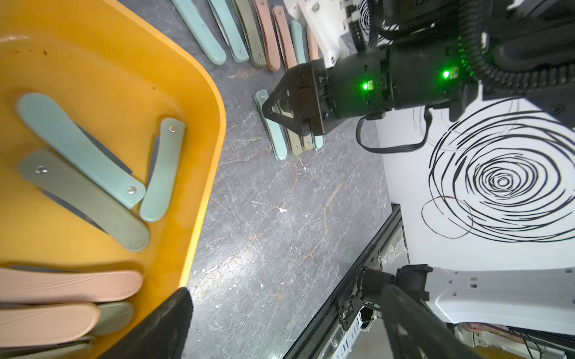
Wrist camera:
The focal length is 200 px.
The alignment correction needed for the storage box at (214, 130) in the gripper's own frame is 0.063 m to the left and 0.044 m up.
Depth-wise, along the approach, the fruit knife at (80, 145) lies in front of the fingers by 0.090 m.
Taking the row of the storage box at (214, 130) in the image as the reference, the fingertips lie below it.
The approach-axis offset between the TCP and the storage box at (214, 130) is 0.119 m.
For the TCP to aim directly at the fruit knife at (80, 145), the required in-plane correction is 0.160 m to the left and 0.041 m up.
